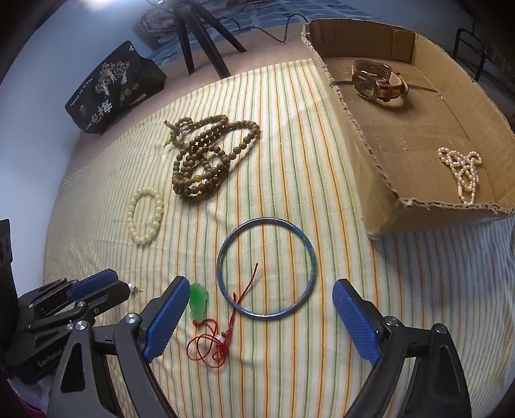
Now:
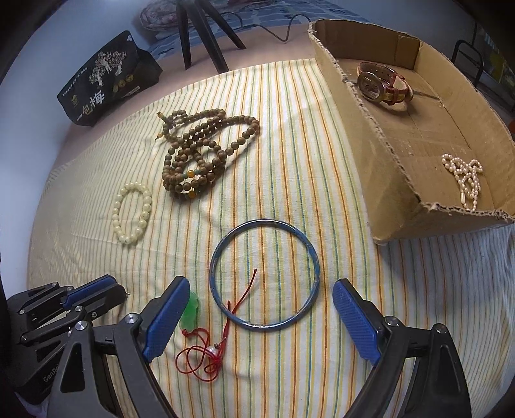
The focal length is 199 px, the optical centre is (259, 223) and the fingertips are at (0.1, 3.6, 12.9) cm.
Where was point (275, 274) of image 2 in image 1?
[275, 267]
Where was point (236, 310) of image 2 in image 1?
[241, 301]
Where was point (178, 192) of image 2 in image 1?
[187, 195]
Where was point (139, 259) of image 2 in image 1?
[153, 257]
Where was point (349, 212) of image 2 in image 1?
[344, 208]
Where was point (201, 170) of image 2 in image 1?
[207, 174]
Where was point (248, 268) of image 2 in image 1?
[251, 262]
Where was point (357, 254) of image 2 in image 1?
[352, 248]
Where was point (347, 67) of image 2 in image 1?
[343, 66]
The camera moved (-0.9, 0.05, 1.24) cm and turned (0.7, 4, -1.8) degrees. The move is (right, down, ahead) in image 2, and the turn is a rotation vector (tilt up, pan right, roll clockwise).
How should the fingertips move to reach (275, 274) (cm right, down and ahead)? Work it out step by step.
In image 1: (275, 267)
Lens distortion: small
With the camera's turn undone = (275, 267) rotated by (-0.7, -4, 1.8) degrees = (260, 270)
Disparity in x = 260 - 275 = -15 px
Pixels from centre = 260 - 259 = 1 px
Depth = (focal length * move right - pixels from centre * move ahead) / disparity = (199 * (-0.9) - 1 * 1.24) / (-15) = (-179.1 - 1.24) / (-15) = -180.34 / (-15) = 12.0 cm
Right of the camera = (x - centre x) * depth / focal length = (275 - 259) * 12.0 / 199 = 1.0 cm
Down from the camera = (y - centre y) * depth / focal length = (274 - 223) * 12.0 / 199 = 3.1 cm
From the fingertips = (right, down, depth) - fingertips = (1.0, 3.1, 12.0) - (0.1, 3.6, 12.9) = (0.9, -0.5, -0.9) cm
Would the fingertips close on that exact spot? yes
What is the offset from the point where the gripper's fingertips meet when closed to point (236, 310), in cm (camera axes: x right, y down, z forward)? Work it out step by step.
In image 1: (241, 301)
Lens distortion: small
With the camera's turn undone = (241, 301) rotated by (-0.7, -4, 1.8) degrees = (224, 304)
Disparity in x = 224 - 236 = -12 px
Pixels from centre = 224 - 259 = -35 px
Depth = (focal length * move right - pixels from centre * move ahead) / disparity = (199 * (-0.9) - (-35) * 1.24) / (-12) = (-179.1 - (-43.4)) / (-12) = -135.7 / (-12) = 11.3 cm
Right of the camera: about -1.4 cm
Down from the camera: about 5.4 cm
From the fingertips = (right, down, depth) - fingertips = (-1.4, 5.4, 11.3) - (0.1, 3.6, 12.9) = (-1.5, 1.8, -1.6) cm
Would the fingertips close on that exact spot? maybe
